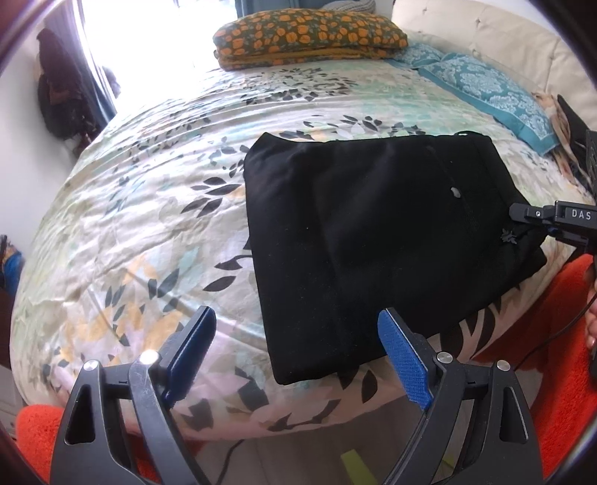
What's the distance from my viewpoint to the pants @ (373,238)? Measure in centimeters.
15.9

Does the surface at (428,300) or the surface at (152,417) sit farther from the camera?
surface at (428,300)

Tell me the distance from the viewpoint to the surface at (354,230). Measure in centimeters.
16.4

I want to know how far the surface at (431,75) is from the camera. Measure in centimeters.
64.7

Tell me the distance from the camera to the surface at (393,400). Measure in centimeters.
15.0

